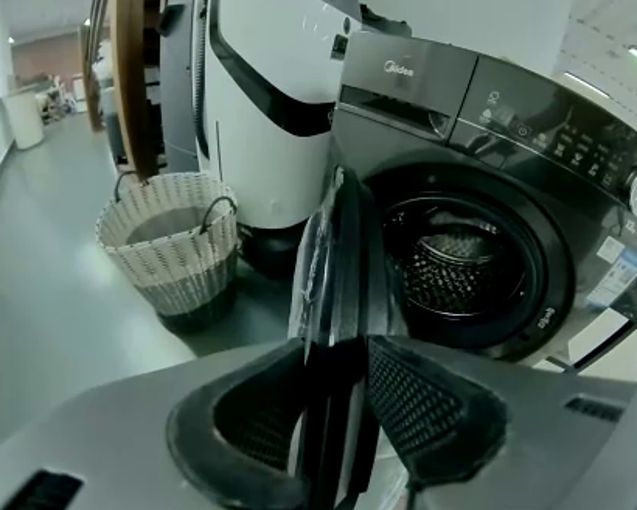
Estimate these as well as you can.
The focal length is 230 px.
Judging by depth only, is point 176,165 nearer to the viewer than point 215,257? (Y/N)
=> N
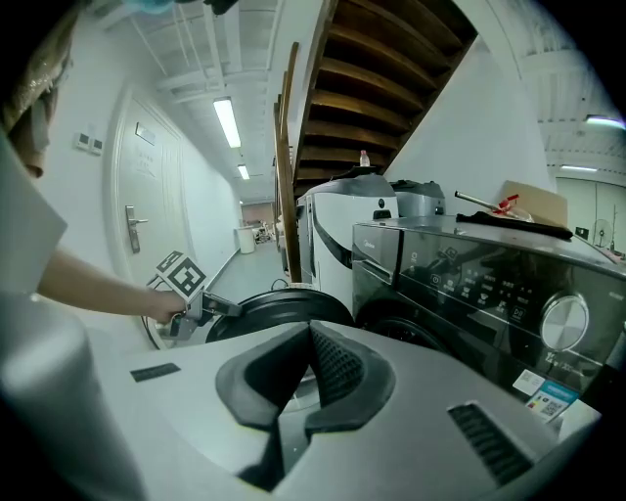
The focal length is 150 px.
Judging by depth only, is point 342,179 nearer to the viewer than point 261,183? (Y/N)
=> Y
